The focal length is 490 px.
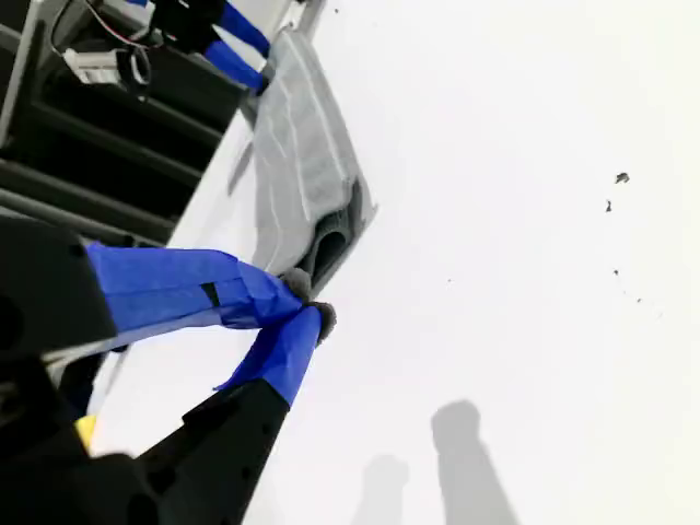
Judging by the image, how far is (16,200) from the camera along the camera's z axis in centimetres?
151.6

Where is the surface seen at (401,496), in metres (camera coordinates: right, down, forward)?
(0.017, 0.081, 0.171)

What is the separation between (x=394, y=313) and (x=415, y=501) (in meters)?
0.07

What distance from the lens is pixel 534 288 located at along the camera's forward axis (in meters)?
0.15

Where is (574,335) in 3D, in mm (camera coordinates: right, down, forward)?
(61, 20, 137)

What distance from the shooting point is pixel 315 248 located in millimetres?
273

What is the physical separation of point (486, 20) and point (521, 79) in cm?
5.3

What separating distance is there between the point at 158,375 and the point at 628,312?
491mm

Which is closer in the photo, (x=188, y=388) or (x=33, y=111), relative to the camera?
(x=188, y=388)

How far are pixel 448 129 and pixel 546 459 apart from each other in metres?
0.15

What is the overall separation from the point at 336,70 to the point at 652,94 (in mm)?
283

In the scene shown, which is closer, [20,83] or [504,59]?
[504,59]

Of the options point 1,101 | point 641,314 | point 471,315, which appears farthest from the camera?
point 1,101

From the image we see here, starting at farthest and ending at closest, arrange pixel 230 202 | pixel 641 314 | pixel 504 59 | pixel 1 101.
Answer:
pixel 1 101
pixel 230 202
pixel 504 59
pixel 641 314

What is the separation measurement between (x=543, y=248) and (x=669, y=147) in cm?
4.4

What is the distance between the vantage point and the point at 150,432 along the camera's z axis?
1.528 ft

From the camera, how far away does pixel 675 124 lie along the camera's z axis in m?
0.13

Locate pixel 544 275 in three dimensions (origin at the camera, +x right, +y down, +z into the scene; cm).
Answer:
(5.9, 0.4, 15.3)

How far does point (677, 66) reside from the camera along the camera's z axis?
13.9cm

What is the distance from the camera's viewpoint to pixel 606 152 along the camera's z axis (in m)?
0.15

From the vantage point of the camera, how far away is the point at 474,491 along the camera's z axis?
0.483ft

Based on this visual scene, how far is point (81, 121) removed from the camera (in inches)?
71.81

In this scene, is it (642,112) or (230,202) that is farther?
(230,202)
